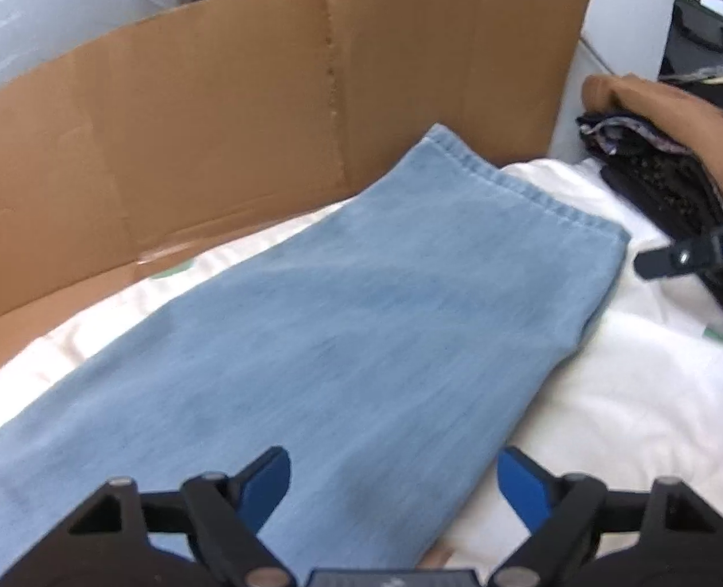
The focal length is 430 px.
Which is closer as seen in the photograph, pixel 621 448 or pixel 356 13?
pixel 621 448

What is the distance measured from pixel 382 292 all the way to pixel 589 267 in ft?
0.432

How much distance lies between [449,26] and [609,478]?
32.3cm

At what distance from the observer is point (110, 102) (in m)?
0.274

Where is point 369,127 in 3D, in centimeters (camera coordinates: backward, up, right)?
(-34.0, 14.1, 0.5)

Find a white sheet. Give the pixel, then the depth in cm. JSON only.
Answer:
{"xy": [655, 386], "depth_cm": 17.8}

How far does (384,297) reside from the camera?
24.4 centimetres

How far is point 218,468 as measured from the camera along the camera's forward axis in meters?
0.177

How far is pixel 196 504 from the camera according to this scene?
0.253ft

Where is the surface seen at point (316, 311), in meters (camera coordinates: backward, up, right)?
(-0.241, -0.010, -0.026)

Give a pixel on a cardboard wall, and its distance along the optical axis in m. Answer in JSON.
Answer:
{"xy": [260, 105], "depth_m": 0.309}

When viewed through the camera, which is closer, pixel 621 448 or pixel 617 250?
pixel 621 448

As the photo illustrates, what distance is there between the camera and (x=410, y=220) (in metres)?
0.292

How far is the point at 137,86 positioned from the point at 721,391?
0.449 metres

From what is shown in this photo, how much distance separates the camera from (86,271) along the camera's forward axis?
35.4cm

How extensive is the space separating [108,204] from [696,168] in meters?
0.482

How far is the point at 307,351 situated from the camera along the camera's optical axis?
0.221m

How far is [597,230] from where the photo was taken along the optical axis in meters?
0.255

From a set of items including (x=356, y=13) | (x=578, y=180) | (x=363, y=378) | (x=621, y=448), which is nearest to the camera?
(x=621, y=448)
